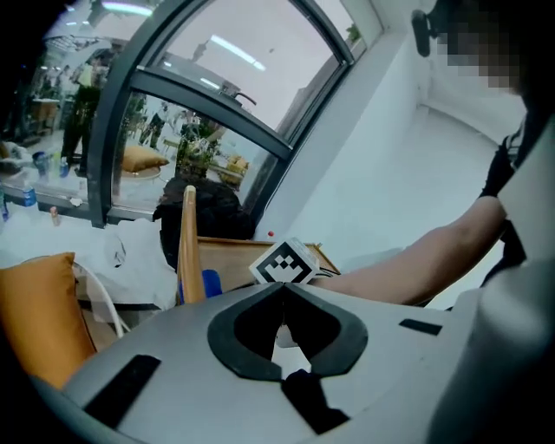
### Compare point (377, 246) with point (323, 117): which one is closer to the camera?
point (323, 117)

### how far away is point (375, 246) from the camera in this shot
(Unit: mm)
1146

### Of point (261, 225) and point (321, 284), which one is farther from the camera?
point (261, 225)

